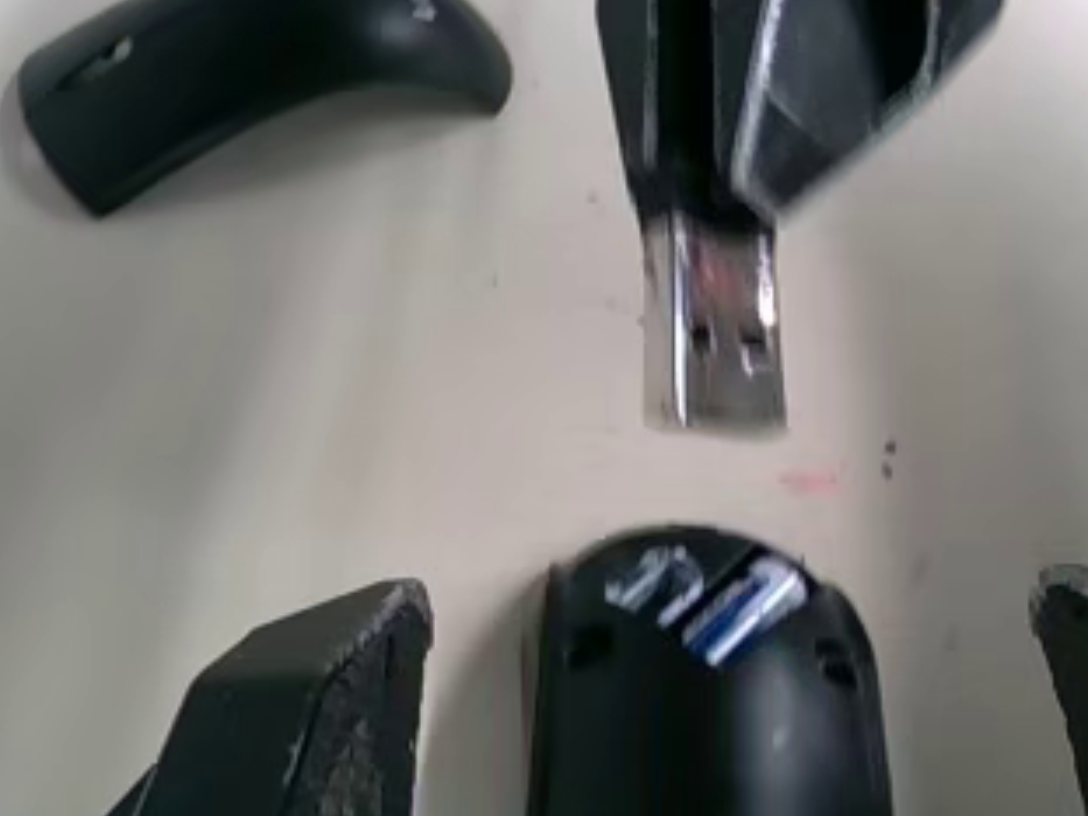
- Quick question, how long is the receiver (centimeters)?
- 1.4 centimetres
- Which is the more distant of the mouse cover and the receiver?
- the mouse cover
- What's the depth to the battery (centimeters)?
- 22.5 centimetres
